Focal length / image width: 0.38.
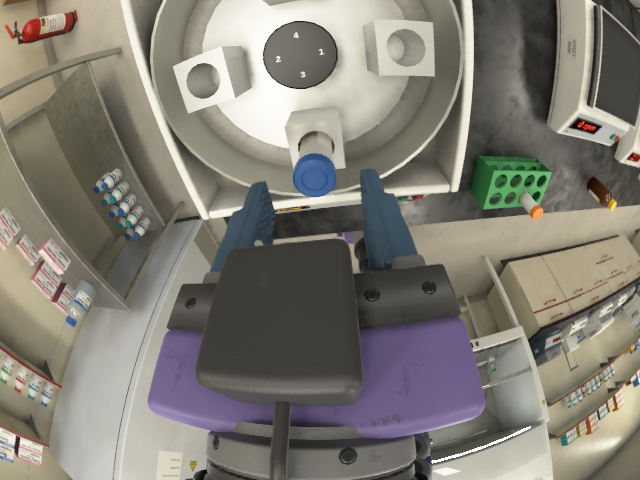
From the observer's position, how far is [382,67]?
0.510ft

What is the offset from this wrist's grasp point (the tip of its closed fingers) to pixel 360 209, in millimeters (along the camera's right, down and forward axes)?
(88, -33, 346)

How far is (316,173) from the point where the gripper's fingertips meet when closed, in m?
0.02

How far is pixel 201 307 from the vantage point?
2.86 inches

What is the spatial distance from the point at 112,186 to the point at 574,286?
3739 millimetres

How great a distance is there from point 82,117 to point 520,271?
11.311 feet

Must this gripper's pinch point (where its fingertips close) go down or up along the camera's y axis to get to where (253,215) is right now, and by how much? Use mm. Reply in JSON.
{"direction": "down", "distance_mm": 18}

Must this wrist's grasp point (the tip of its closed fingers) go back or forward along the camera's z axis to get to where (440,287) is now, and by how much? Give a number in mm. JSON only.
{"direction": "back", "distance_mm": 89}

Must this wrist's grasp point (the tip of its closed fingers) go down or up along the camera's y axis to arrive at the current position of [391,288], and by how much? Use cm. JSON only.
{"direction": "down", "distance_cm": 4.5}

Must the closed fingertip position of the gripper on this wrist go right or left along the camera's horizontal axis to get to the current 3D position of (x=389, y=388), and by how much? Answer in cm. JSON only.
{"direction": "right", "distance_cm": 1.9}

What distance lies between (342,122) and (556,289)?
2.56 metres

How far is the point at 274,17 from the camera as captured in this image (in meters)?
0.16

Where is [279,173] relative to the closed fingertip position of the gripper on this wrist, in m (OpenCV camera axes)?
(-0.045, -0.048, 0.121)

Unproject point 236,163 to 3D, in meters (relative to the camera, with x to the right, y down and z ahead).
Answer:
(-0.095, -0.087, 0.255)

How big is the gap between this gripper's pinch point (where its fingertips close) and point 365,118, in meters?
0.14

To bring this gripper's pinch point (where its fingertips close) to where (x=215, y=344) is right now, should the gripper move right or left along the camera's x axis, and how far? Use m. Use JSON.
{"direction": "left", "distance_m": 0.017}

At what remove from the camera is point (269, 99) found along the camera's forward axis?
0.23 metres

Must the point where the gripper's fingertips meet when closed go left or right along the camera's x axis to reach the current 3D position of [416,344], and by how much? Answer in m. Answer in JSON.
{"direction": "right", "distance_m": 0.028}

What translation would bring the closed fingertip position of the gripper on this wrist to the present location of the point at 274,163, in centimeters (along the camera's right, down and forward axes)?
(-5.4, -6.5, 13.5)

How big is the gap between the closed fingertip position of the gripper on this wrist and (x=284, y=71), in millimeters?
106
